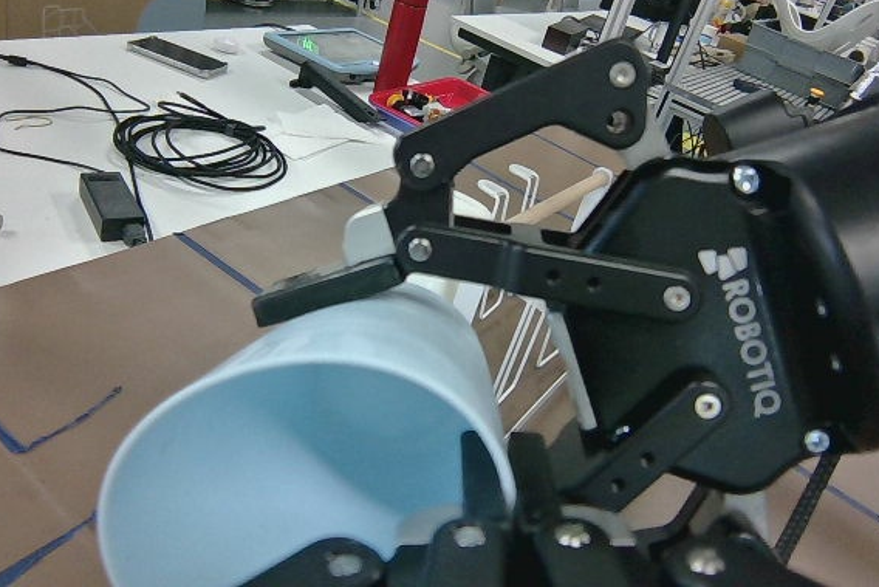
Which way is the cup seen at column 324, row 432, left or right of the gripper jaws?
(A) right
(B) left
(B) left
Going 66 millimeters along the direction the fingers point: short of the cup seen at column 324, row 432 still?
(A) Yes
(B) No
(B) No
